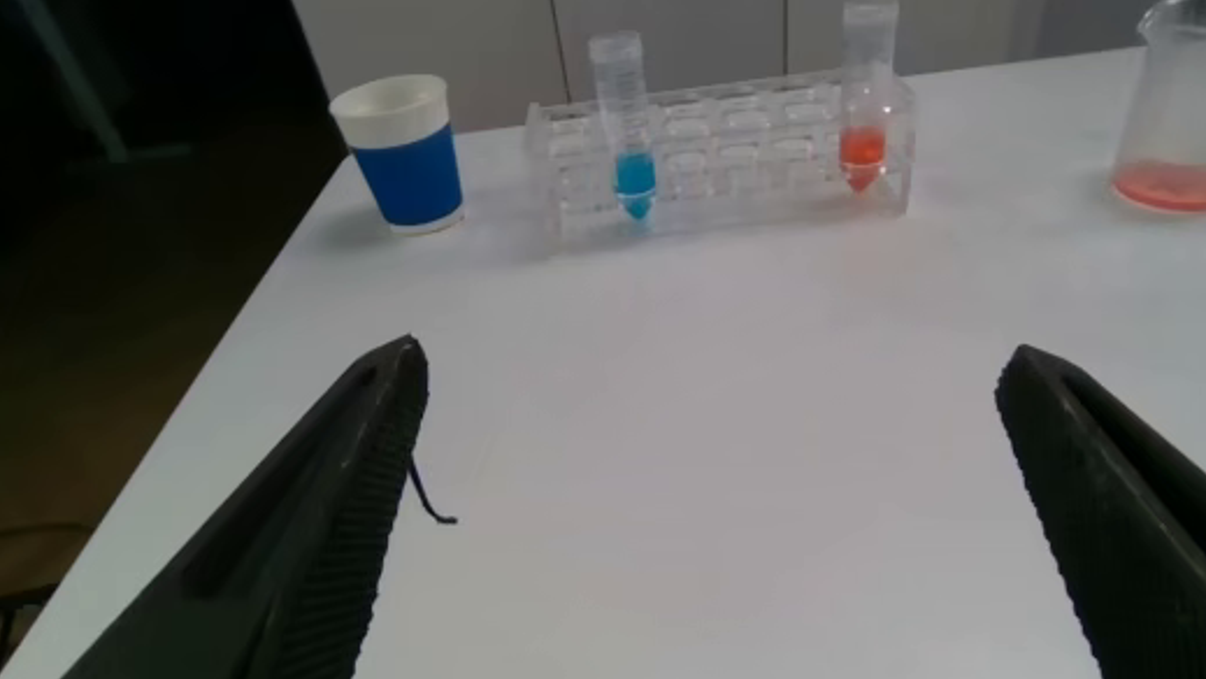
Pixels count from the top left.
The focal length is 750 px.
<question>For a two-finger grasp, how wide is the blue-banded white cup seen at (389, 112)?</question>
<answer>approximately 0.062 m</answer>
